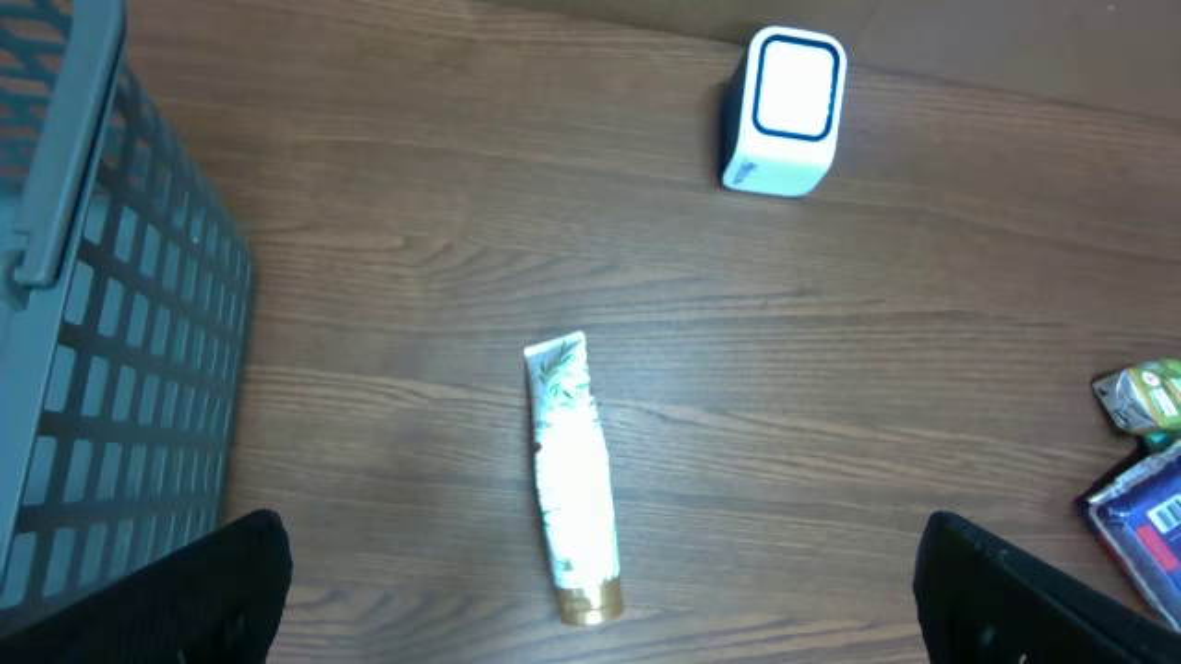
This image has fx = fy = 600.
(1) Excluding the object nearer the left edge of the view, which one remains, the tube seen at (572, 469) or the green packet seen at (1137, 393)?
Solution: the green packet
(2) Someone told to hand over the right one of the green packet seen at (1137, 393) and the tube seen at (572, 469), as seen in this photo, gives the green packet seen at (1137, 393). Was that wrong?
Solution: no
